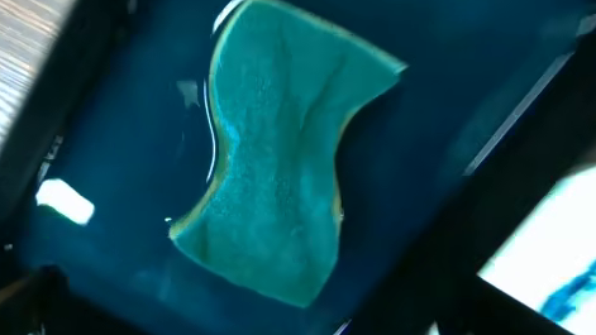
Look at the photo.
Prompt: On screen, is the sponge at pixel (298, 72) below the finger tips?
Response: no

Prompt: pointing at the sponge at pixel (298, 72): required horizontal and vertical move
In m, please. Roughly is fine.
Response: right by 0.02 m; up by 0.03 m

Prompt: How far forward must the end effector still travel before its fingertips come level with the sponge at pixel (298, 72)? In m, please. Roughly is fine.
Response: 0.08 m

